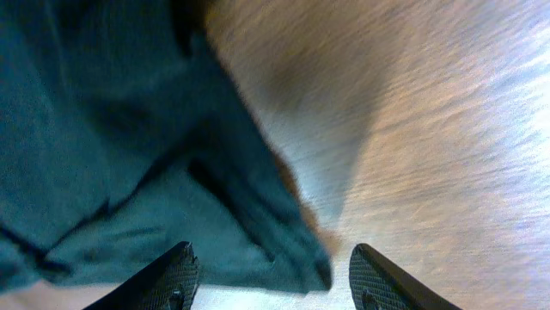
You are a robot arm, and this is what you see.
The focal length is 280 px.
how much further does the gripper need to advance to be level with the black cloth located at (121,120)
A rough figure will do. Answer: 4 cm forward.
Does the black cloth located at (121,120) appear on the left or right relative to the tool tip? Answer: I'm going with left.
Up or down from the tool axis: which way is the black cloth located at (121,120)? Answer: You'd move up.
